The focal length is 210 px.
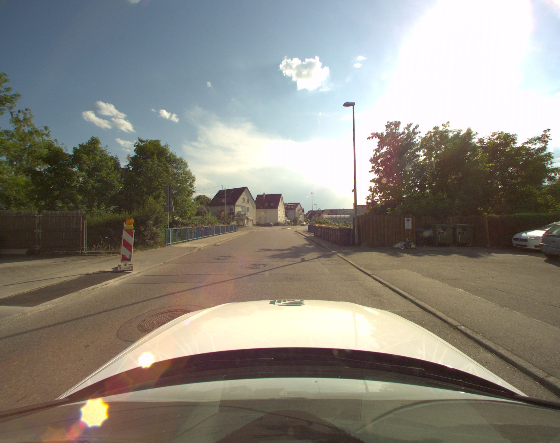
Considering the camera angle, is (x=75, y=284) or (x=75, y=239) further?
(x=75, y=239)

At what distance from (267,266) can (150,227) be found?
28.7ft

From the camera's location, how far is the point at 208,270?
22.8 feet

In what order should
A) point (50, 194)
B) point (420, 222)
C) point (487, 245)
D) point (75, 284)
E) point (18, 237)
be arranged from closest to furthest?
1. point (75, 284)
2. point (18, 237)
3. point (487, 245)
4. point (420, 222)
5. point (50, 194)

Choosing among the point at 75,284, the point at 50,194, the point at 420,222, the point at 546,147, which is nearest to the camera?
the point at 75,284

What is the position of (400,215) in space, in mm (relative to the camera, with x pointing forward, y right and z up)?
(13825, 7674, 293)

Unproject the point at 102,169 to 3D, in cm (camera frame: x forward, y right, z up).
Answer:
(1687, -1464, 399)

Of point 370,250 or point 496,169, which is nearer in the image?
point 370,250

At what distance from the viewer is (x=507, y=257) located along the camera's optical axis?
28.3ft

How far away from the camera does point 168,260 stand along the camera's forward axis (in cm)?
873

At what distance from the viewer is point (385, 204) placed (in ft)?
73.0

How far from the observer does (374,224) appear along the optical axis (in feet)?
39.5

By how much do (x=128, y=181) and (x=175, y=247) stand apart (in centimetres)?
1625

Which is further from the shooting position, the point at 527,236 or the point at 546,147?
the point at 546,147

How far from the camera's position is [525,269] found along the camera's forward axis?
674 cm

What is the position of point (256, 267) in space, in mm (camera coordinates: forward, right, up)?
(7405, -979, -1625)

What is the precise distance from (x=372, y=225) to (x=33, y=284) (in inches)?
525

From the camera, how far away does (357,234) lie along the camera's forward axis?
42.2 ft

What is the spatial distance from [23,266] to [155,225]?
5.60 m

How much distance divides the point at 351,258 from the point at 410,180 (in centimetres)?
1850

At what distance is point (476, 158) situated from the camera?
17.9 metres

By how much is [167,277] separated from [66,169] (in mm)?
16002

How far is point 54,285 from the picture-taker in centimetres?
522
